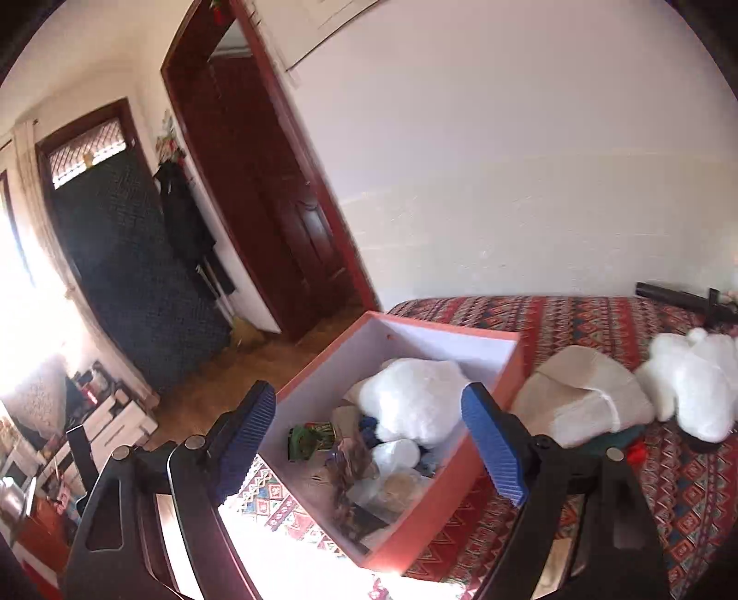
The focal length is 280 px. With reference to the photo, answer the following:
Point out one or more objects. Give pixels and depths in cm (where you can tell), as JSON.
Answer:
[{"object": "green packet", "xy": [314, 436], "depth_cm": 39.9}, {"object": "patterned cloth", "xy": [691, 499]}, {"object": "white plush toy", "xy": [414, 397], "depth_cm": 35.7}, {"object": "pink box", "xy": [442, 508], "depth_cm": 23.0}]

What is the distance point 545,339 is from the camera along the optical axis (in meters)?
0.428

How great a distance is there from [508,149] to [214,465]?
2.205ft

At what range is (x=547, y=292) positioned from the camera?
615 mm

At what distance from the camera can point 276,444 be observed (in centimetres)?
39.9

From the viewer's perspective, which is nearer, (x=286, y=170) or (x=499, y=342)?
(x=499, y=342)

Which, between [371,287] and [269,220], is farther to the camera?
[269,220]

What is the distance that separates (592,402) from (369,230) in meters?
0.786

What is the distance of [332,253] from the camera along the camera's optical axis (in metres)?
2.073

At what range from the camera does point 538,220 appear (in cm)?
53.9

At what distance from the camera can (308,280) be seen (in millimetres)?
1913

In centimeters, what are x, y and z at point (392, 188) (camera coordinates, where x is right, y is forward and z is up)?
(7.5, 74.0, 32.5)

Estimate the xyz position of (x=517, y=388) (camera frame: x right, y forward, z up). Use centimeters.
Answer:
(19.2, 31.1, -10.6)

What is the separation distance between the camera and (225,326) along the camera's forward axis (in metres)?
2.313

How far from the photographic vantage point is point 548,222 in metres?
0.525

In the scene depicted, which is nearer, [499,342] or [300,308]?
[499,342]

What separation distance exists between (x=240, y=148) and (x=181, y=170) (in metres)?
0.452

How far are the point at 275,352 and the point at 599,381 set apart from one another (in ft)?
5.992
